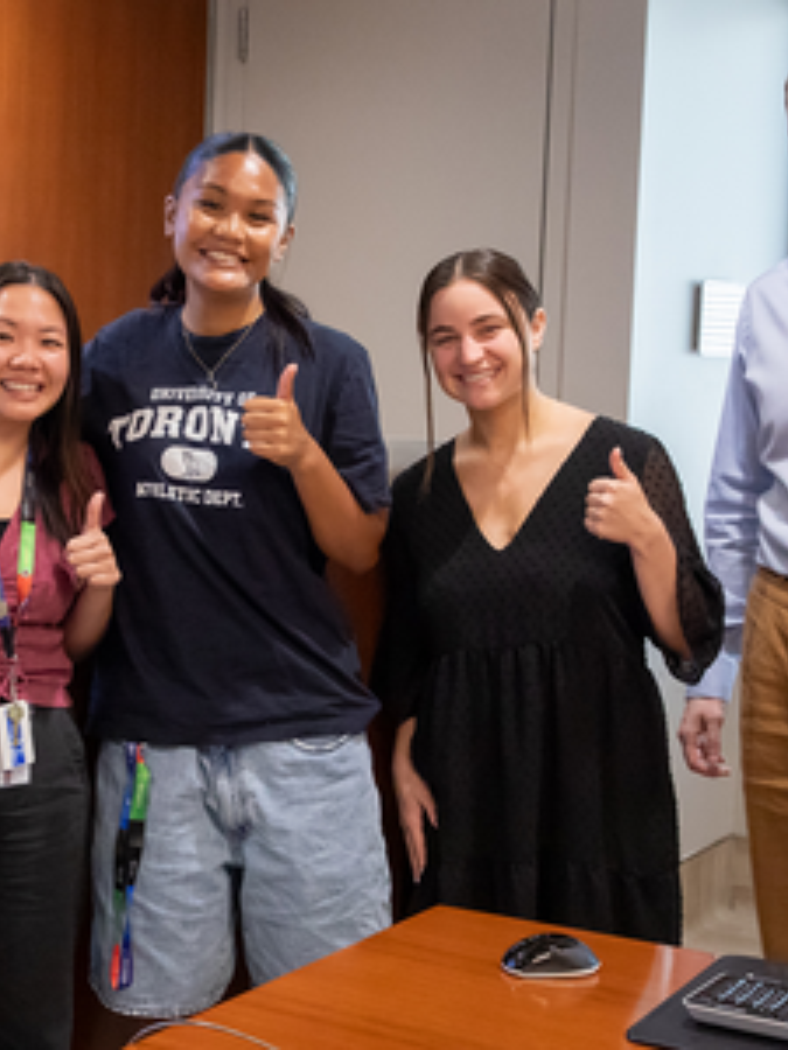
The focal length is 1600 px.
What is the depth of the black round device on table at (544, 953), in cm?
165.4
